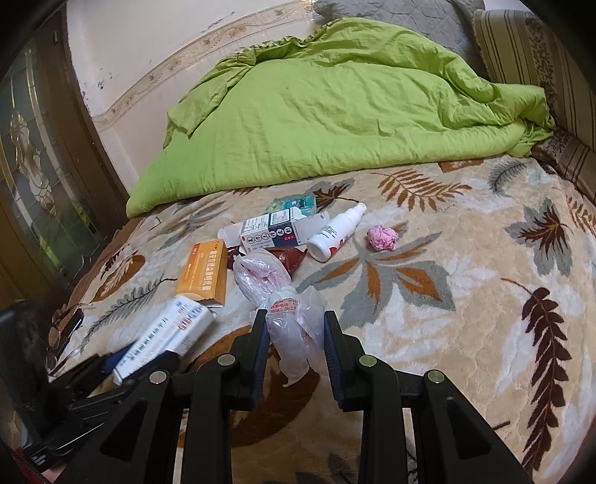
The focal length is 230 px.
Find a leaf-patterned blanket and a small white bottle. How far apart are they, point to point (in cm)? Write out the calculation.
Leaf-patterned blanket: at (485, 291), depth ≈ 15.4 cm
Small white bottle: at (323, 244), depth ≈ 24.0 cm
Difference in the image plane ≈ 15.1 cm
Depth difference = 24.0 - 15.4 = 8.6 cm
Distance = sqrt(difference in the image plane^2 + depth difference^2) = sqrt(15.1^2 + 8.6^2) = 17.4 cm
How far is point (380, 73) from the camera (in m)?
0.41
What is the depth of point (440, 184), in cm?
30.3
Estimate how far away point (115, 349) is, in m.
0.22
